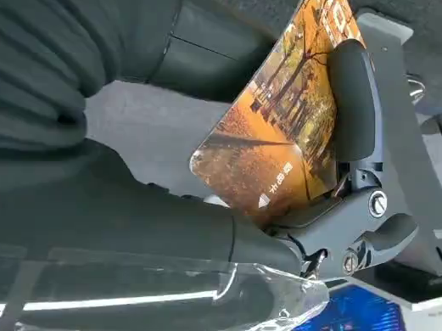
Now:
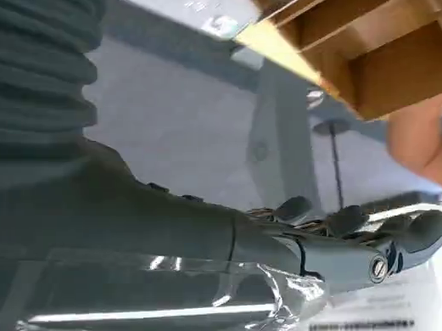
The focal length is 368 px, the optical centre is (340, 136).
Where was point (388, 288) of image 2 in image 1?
out of view
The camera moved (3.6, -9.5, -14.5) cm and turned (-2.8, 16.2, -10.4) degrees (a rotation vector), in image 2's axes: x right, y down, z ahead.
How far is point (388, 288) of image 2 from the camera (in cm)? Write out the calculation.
Same point in image 1: out of view, so can't triangulate
Depth by eye: about 605.9 cm
